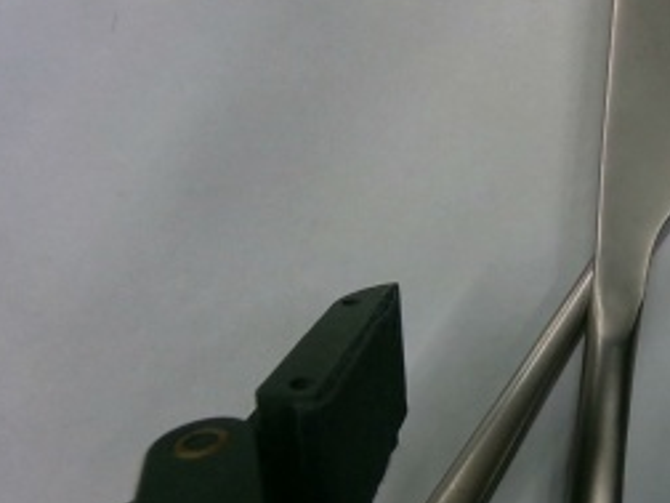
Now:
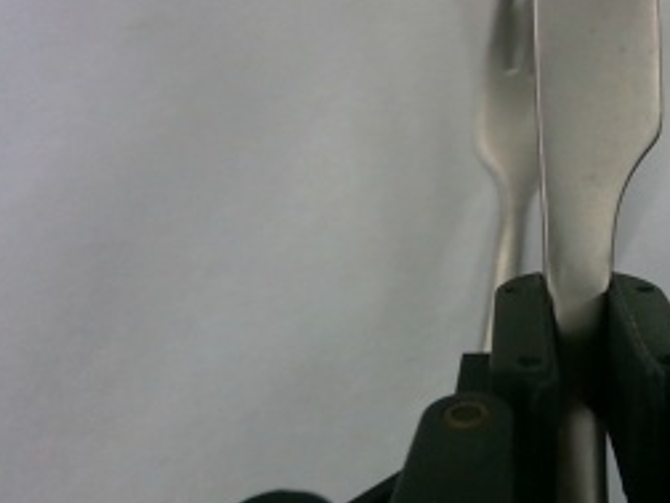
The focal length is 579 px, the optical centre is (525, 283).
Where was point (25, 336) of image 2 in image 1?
[134, 268]
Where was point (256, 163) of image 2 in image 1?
[371, 126]
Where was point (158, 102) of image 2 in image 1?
[287, 59]
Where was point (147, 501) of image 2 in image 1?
hidden
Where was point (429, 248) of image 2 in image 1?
[528, 228]
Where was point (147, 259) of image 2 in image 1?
[256, 207]
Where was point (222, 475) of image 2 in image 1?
hidden
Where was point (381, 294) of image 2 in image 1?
[475, 267]
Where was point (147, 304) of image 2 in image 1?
[250, 251]
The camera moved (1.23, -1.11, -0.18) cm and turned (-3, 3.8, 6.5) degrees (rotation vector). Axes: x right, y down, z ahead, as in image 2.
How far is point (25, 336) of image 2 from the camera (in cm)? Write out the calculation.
Match in image 1: (134, 268)
Lens distortion: small
Without the rotation = (134, 268) rotated by (3, -3.8, -6.5) degrees = (74, 285)
Disparity in y = 285 - 336 = -51 px
Pixels from centre = 285 - 283 = 2 px
Depth = (focal length * move down - pixels from centre * move ahead) / disparity = (579 * (-1.11) - 2 * (-0.18)) / (-51) = (-642.69 - (-0.36)) / (-51) = -642.33 / (-51) = 12.6 cm
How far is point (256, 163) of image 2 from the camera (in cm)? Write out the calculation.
Match in image 1: (371, 126)
Lens distortion: small
Without the rotation = (371, 126) rotated by (3, -3.8, -6.5) degrees = (307, 111)
Disparity in y = 111 - 163 = -52 px
Pixels from centre = 111 - 283 = -172 px
Depth = (focal length * move down - pixels from centre * move ahead) / disparity = (579 * (-1.11) - (-172) * (-0.18)) / (-52) = (-642.69 - 30.96) / (-52) = -673.65 / (-52) = 13.0 cm
